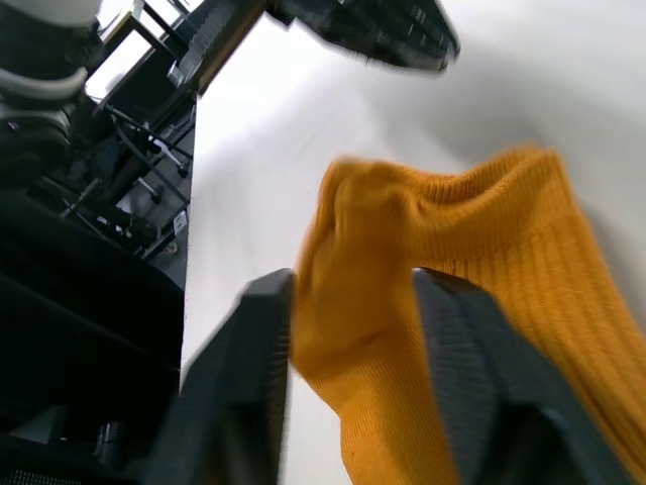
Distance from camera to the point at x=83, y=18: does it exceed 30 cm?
No
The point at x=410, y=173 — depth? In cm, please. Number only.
13.6
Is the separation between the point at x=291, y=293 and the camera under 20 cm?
Yes
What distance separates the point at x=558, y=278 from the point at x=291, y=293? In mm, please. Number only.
70
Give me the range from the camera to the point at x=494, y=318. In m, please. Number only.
0.069
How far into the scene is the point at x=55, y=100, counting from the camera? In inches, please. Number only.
9.6
